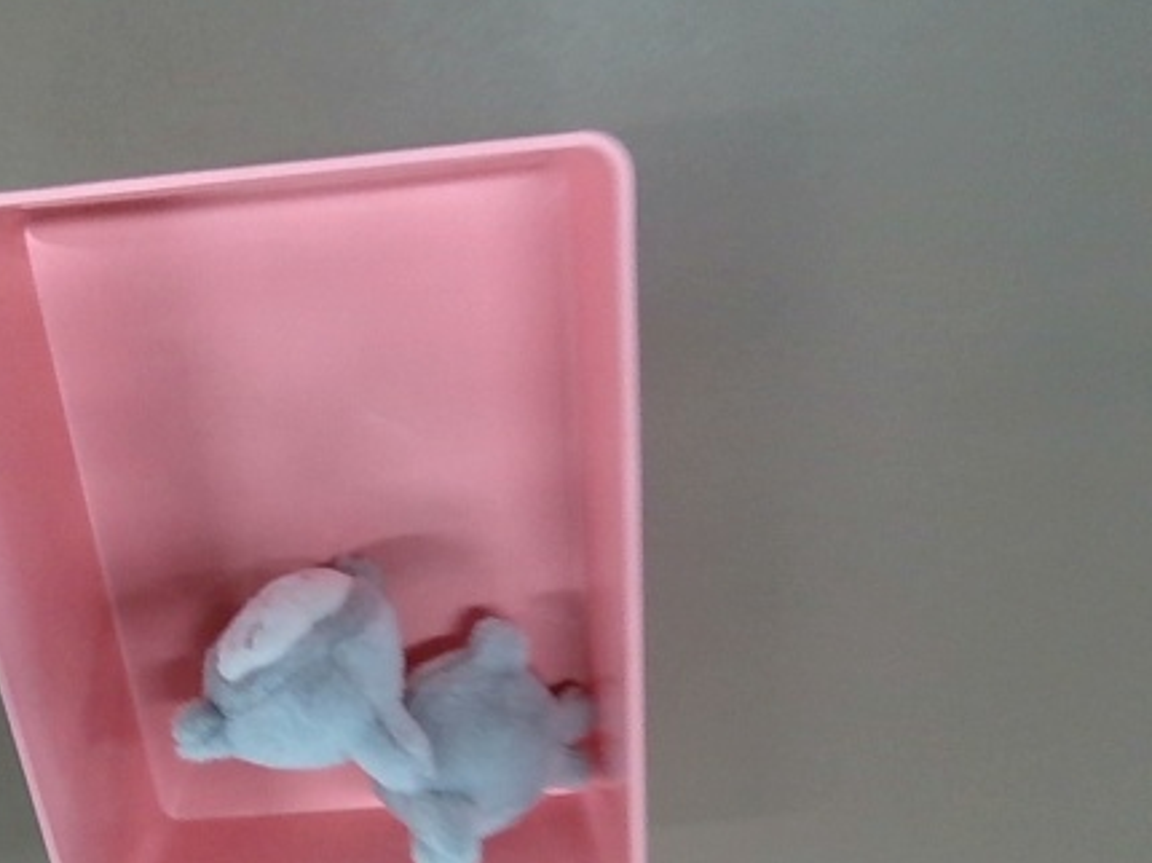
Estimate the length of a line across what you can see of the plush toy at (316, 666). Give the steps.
Physical size ~ 8.5 cm
Edge pixels: (300, 767), (334, 563)
Size in pixels = sqrt((334 - 300)**2 + (767 - 563)**2) = 207 px
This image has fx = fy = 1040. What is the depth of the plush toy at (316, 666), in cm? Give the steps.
Depth = focal length * physical size / size in pixels = 1040 * 8.5 / 207 = 42.7 cm
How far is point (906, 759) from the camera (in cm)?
51.4
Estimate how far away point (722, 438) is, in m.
0.450
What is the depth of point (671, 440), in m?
0.451
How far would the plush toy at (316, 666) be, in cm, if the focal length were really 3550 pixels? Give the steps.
Depth = focal length * physical size / size in pixels = 3550 * 8.5 / 207 = 145.8 cm
